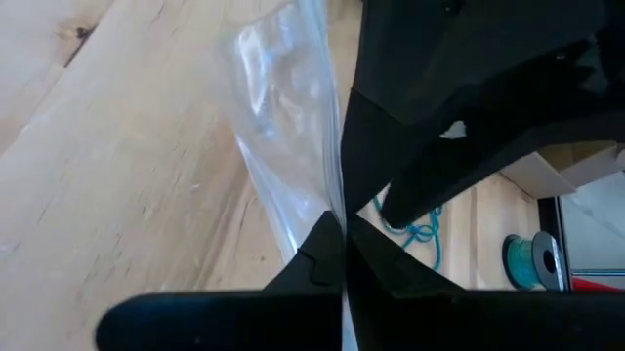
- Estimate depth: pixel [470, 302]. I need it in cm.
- Roughly 3.6 centimeters
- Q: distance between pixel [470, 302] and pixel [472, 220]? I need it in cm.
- Roughly 36.5 centimeters
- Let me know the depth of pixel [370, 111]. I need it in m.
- Roughly 0.096 meters
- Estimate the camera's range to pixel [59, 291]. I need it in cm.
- Roughly 16.0 centimeters
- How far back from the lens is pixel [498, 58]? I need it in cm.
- Roughly 6.9 centimeters
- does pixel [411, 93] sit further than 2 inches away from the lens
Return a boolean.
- True
